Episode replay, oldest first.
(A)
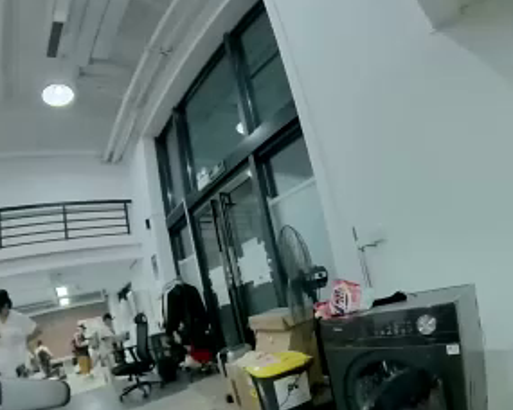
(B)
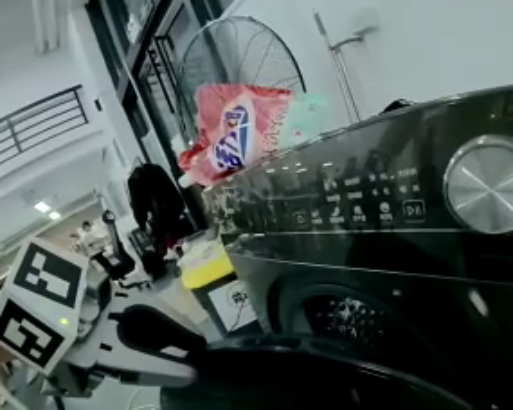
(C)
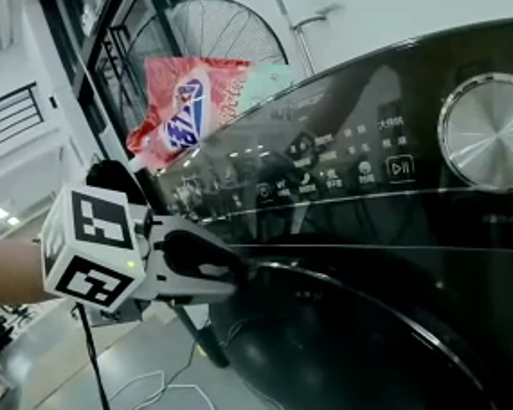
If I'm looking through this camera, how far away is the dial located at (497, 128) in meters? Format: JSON {"estimate_m": 0.12}
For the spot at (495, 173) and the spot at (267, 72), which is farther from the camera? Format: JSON {"estimate": "spot at (267, 72)"}
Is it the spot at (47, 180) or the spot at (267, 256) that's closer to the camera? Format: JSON {"estimate": "spot at (267, 256)"}
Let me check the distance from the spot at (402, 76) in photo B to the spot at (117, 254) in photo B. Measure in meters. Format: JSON {"estimate_m": 3.53}
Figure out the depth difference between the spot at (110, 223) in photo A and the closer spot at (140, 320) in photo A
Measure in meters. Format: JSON {"estimate_m": 1.90}
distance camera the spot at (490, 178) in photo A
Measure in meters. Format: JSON {"estimate_m": 1.20}
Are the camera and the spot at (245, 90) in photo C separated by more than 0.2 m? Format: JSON {"estimate": true}
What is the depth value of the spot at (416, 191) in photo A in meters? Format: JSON {"estimate_m": 1.52}
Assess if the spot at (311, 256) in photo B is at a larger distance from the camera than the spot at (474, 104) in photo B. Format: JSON {"estimate": true}
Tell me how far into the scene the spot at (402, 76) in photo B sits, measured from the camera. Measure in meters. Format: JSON {"estimate_m": 0.86}
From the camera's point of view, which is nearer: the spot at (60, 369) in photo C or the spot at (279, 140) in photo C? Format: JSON {"estimate": "spot at (279, 140) in photo C"}
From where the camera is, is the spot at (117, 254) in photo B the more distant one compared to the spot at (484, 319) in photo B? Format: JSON {"estimate": true}
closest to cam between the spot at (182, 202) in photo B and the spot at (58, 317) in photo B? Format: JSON {"estimate": "spot at (58, 317) in photo B"}
